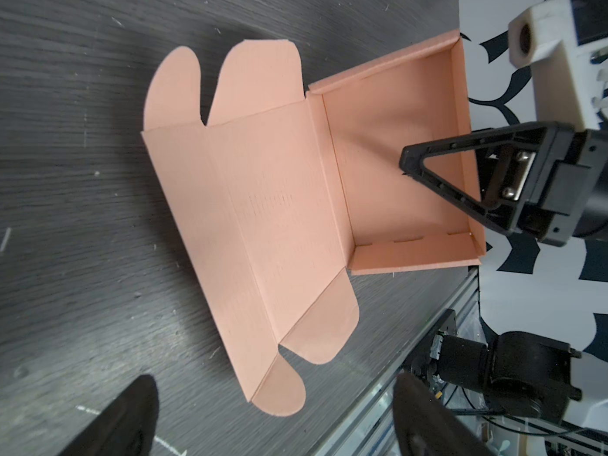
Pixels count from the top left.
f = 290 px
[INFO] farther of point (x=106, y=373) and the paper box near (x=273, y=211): the paper box near (x=273, y=211)
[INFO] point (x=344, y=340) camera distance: 26.0 centimetres
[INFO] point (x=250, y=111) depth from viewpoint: 19.1 centimetres
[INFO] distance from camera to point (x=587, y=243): 59.3 centimetres
